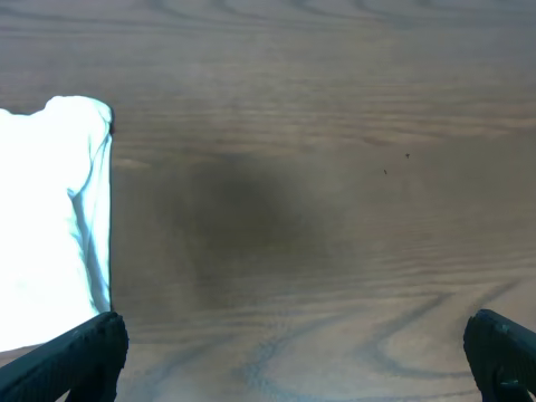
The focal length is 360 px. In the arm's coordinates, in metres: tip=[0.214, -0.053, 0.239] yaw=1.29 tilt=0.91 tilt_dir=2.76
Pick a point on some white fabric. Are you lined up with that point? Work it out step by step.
White fabric: at (25, 199)
Spot straight below the gripper: (256, 360)
Offset right in the picture ~ -0.209 m
Offset up in the picture ~ 0.123 m
Picture right, in the arm's axes = (cos(yaw), sin(yaw)) = (cos(1.29), sin(1.29)) = (0.277, 0.961)
Picture up, in the arm's axes = (-sin(yaw), cos(yaw)) = (-0.961, 0.277)
Move = offset right * picture right + offset up * picture up = -0.209 * (0.277, 0.961) + 0.123 * (-0.961, 0.277) = (-0.176, -0.167) m
New position = tip + move = (0.214, -0.053) + (-0.176, -0.167) = (0.038, -0.220) m
Length of the move = sqrt((-0.176)**2 + (-0.167)**2) = 0.243 m
Lined up (within 0.02 m)? 0.243 >= 0.02, so no
